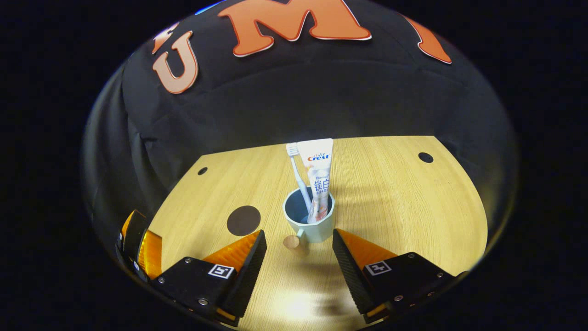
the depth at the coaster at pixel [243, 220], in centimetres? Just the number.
31.6
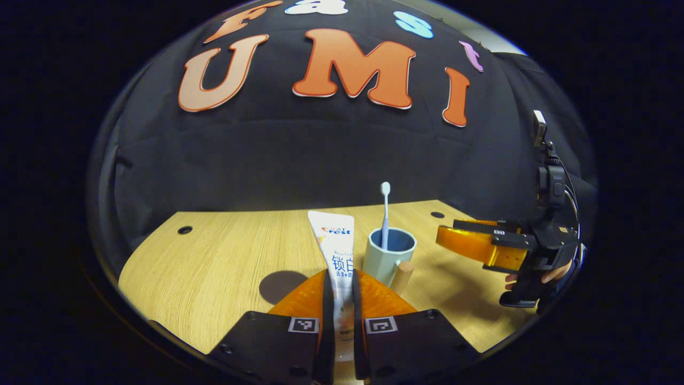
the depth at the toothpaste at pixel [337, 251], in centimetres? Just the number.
14.0
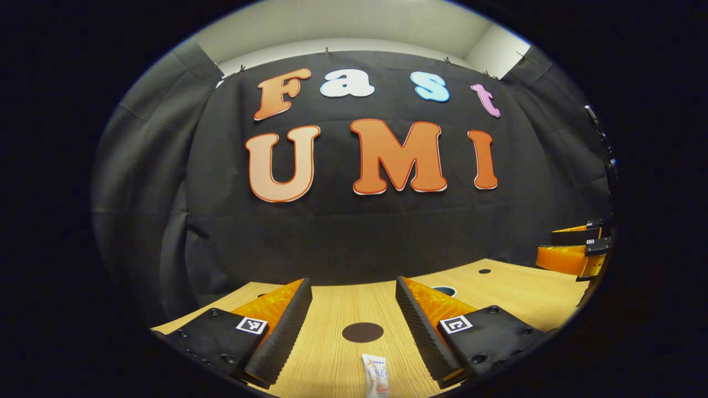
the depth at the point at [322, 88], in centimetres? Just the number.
55.5
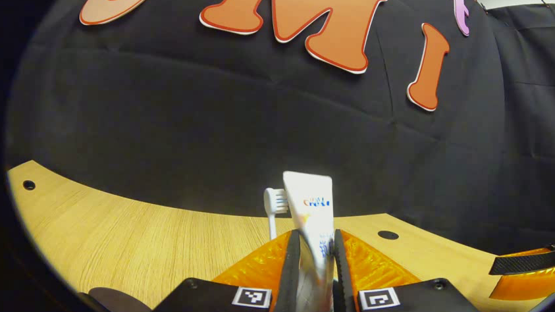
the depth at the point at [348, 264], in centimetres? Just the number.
9.6
